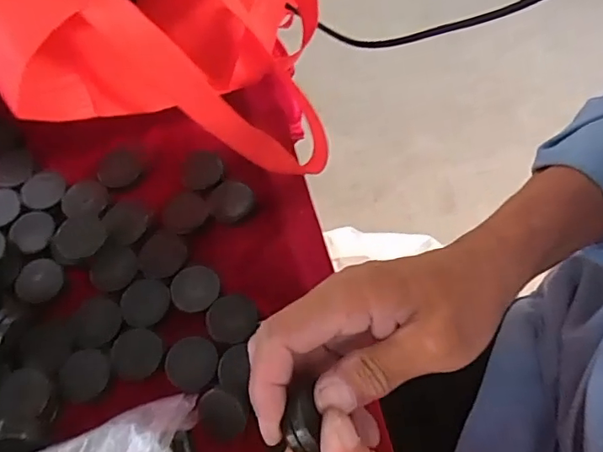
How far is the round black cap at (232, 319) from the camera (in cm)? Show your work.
Endpoints: (205, 320), (259, 320)
Real span ~ 3.5 cm
Span in pixels = 259 - 205 = 54 px
Focal length ~ 530 px
Distance from the camera = focal length * real span / span in pixels = 530 * 3.5 / 54 = 34.4 cm
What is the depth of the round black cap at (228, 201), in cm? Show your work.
Endpoints: (207, 200), (255, 200)
Real span ~ 3.6 cm
Span in pixels = 255 - 207 = 48 px
Distance from the camera = focal length * real span / span in pixels = 530 * 3.6 / 48 = 39.8 cm
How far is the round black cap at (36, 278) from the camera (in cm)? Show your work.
Endpoints: (15, 282), (64, 281)
Real span ~ 3.4 cm
Span in pixels = sqrt((64 - 15)**2 + (282 - 281)**2) = 49 px
Distance from the camera = focal length * real span / span in pixels = 530 * 3.4 / 49 = 36.8 cm
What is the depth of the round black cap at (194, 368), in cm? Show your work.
Endpoints: (191, 336), (191, 393)
Real span ~ 3.6 cm
Span in pixels = 393 - 336 = 57 px
Distance from the camera = focal length * real span / span in pixels = 530 * 3.6 / 57 = 33.5 cm
